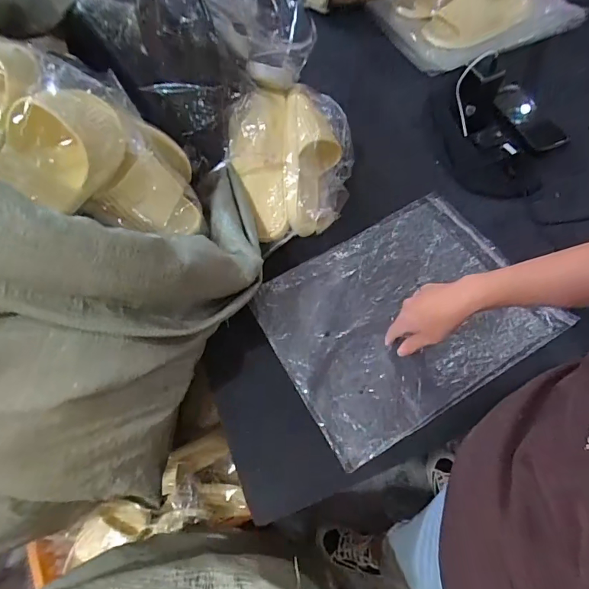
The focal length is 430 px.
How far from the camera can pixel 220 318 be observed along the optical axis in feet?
1.80

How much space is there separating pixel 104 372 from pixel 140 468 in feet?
0.73

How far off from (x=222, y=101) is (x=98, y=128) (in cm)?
25.6

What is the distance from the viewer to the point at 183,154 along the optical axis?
664mm

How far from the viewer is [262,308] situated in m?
0.65

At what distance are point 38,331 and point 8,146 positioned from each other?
0.20 m

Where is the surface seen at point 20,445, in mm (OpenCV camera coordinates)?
(-279, 154, 439)

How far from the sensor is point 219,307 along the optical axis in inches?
21.75

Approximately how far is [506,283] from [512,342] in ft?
0.63

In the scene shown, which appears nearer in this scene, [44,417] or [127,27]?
[44,417]

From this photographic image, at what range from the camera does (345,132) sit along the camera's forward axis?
0.80 metres

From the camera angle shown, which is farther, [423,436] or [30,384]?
[423,436]

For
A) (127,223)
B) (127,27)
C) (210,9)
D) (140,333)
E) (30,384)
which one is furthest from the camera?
(210,9)

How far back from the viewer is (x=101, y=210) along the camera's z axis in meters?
0.53

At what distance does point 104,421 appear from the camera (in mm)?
496

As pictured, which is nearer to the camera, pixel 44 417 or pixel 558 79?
pixel 44 417

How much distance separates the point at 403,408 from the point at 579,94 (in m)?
0.96

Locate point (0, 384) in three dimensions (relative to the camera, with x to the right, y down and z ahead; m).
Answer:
(-0.273, 0.083, 0.402)

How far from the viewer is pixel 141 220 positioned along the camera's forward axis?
54.1 centimetres

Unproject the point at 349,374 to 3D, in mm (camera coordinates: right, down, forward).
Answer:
(77, 112, 608)

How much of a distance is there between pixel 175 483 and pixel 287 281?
452mm

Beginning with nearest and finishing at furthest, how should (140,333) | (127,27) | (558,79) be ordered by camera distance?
(140,333) < (127,27) < (558,79)

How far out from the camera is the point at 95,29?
0.65 meters
